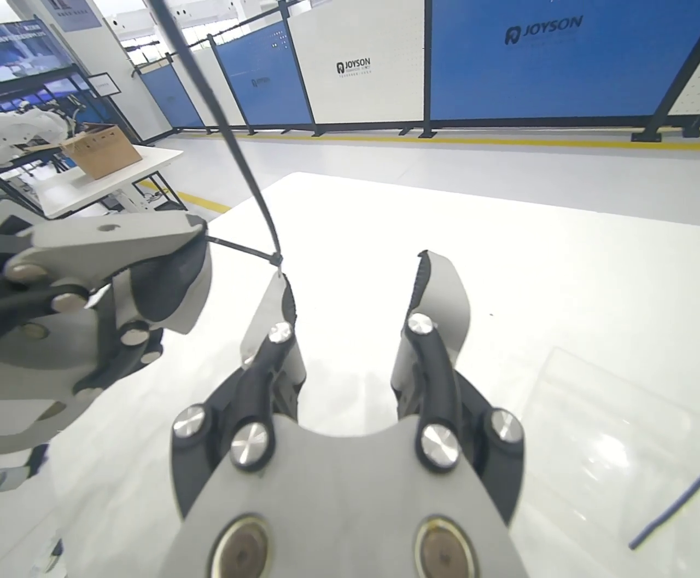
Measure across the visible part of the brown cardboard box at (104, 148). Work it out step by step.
Physical size ≈ 25.4 cm
Opposite edges: (79, 167), (123, 134)
Size in pixels = √((123 - 79)² + (167 - 134)²) = 55 px
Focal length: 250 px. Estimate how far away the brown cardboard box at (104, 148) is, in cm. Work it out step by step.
Depth = focal length · physical size / size in pixels = 250 · 25.4 / 55 = 115.5 cm
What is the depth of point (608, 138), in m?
1.577
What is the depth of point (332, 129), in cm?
269.9
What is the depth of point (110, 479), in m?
0.216
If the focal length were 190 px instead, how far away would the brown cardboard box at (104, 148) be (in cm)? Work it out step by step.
Depth = focal length · physical size / size in pixels = 190 · 25.4 / 55 = 87.7 cm
